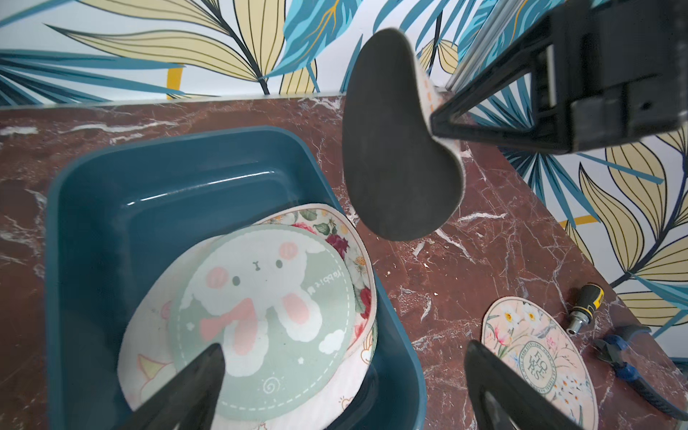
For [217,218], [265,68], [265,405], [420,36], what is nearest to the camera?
[265,405]

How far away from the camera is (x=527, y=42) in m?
0.127

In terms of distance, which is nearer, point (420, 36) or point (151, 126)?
point (151, 126)

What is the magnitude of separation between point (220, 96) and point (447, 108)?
0.429 meters

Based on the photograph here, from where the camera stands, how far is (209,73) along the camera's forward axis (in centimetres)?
40.9

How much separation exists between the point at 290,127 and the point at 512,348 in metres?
0.471

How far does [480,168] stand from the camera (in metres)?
0.529

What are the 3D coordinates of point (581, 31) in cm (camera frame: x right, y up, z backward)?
(10.9, 7.9, -11.0)

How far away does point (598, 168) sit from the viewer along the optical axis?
48.7 cm

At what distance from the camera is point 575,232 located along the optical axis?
542 millimetres

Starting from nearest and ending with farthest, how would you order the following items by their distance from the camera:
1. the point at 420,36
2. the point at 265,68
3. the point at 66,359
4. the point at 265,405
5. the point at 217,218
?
1. the point at 66,359
2. the point at 265,405
3. the point at 217,218
4. the point at 265,68
5. the point at 420,36

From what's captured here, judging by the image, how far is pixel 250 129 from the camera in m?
0.307

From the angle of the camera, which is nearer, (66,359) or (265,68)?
(66,359)

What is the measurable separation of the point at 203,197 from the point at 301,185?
0.128 m

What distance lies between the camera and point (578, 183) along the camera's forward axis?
1.708ft

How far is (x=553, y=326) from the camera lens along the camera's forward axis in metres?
0.380

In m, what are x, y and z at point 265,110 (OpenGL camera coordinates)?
(-0.140, 0.175, -0.434)

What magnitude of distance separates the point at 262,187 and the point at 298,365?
8.69 inches

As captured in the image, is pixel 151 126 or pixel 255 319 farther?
pixel 151 126

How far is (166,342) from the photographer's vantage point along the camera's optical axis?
0.223 m

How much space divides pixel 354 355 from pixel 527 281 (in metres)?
0.339

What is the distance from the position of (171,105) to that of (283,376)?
40.3cm

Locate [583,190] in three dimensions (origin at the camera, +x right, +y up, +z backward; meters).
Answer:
(0.509, 0.049, -0.514)
